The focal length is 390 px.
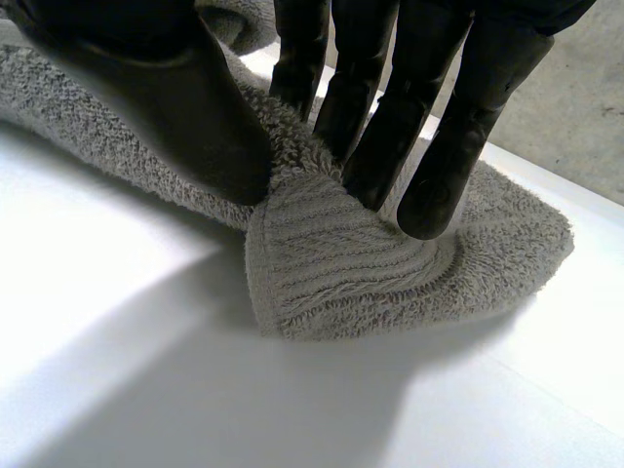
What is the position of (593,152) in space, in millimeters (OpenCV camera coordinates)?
(423, -116, 565)

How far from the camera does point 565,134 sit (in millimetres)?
574

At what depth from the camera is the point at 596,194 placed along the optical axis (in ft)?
1.883

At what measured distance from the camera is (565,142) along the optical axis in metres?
0.577

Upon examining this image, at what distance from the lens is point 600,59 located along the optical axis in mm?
527

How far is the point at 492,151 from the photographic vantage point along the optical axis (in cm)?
59.4

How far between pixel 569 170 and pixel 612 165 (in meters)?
0.053

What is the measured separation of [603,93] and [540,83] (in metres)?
0.080

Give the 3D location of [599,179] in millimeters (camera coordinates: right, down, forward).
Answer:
(437, -77, 572)

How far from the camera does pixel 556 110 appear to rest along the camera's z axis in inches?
22.40

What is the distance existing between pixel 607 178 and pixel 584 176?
2.9cm

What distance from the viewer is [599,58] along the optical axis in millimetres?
526

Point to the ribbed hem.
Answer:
(332, 253)

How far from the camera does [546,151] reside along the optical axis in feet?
1.941
